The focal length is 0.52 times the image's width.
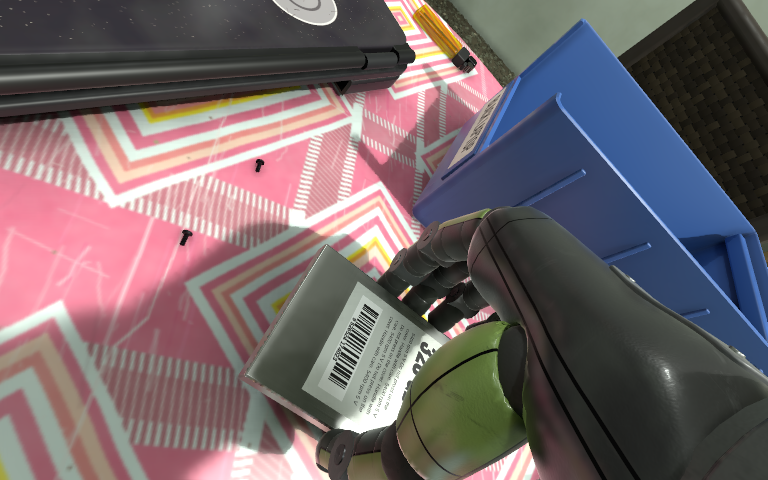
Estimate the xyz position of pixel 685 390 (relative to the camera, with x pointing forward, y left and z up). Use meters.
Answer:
(0.065, -0.048, -0.024)

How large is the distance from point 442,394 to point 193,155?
0.183m

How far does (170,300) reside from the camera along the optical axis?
0.594 feet

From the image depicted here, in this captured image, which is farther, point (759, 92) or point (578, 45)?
point (759, 92)

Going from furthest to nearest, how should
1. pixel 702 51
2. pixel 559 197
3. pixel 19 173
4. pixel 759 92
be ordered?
pixel 702 51
pixel 759 92
pixel 559 197
pixel 19 173

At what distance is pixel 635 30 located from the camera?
1.759 meters

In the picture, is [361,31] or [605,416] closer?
[605,416]

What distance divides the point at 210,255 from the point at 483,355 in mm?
152

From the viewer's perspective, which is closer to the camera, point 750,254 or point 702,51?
point 750,254

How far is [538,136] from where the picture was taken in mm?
213

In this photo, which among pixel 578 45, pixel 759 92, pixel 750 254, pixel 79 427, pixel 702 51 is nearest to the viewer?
pixel 79 427

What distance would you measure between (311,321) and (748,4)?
2206 mm

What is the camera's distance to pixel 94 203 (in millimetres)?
179

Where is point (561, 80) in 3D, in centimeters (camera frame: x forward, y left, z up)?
(32.6, -14.2, 12.8)

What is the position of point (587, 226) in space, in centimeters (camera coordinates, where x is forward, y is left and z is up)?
(23.5, -11.8, 0.8)

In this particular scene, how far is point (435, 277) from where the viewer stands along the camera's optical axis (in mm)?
206

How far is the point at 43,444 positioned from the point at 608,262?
0.278 metres

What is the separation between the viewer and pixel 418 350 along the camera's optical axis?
0.663 feet

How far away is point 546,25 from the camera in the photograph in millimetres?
1883

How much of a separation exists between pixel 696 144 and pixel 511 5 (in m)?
1.549

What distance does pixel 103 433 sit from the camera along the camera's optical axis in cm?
15.0

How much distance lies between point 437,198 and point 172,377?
0.593ft

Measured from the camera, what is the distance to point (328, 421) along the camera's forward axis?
0.540ft
